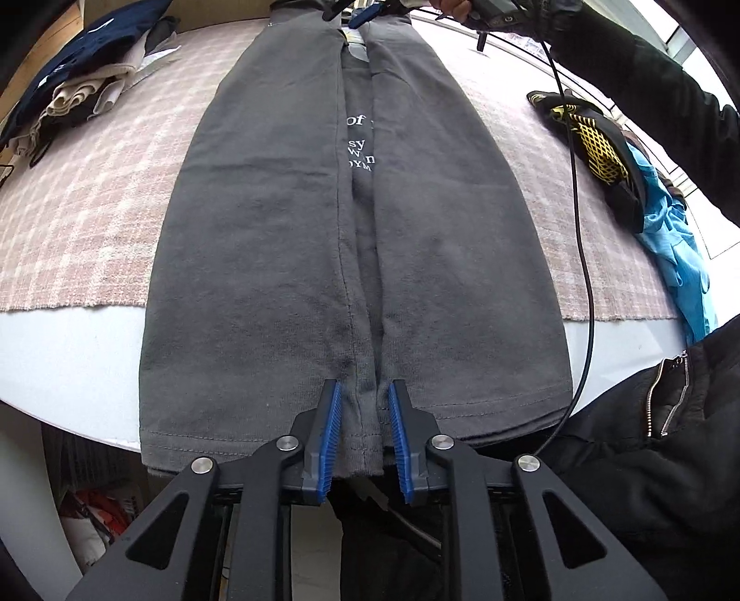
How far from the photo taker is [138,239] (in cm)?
12.5

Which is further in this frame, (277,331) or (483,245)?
(483,245)

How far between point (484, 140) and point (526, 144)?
9.2 centimetres

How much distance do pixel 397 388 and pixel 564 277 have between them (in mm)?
167

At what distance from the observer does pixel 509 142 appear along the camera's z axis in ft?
0.714

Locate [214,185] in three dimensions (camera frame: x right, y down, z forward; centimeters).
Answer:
(-8.6, -7.3, 13.3)

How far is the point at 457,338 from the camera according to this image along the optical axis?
0.132 meters

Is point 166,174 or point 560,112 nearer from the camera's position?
point 166,174

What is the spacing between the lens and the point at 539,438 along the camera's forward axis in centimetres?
13.2

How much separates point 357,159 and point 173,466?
0.192 metres

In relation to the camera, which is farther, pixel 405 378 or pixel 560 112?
pixel 560 112

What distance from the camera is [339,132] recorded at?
6.20 inches

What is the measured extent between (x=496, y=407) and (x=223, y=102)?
276 millimetres

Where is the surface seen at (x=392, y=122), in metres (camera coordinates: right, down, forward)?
(0.019, -0.136, 0.171)

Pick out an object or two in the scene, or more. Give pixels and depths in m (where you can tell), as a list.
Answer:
- checked cloth (93,222)
- white tabletop (56,361)
- grey shirt (287,241): 0.130 m

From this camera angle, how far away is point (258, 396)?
10.7cm

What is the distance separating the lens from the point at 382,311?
131 millimetres

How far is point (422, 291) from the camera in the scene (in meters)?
0.135
